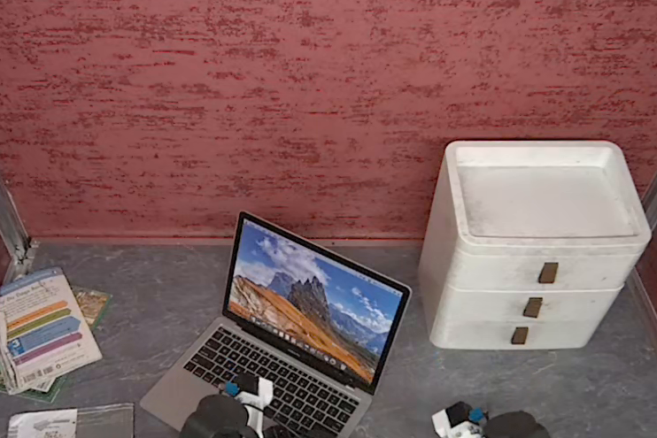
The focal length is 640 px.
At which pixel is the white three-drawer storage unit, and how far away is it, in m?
(532, 243), 0.899 m
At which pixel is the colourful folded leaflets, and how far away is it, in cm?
(37, 330), 107.8 cm
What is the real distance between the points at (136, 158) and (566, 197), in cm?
71.1
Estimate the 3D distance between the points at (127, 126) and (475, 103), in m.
0.574
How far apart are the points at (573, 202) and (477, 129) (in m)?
0.210
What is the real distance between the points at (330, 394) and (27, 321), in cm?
52.7
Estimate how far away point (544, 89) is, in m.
1.021
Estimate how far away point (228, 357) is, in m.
1.052
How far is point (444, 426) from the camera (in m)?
0.809
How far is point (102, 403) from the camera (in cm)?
100.3
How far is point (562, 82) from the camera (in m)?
1.006
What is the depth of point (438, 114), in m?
1.055
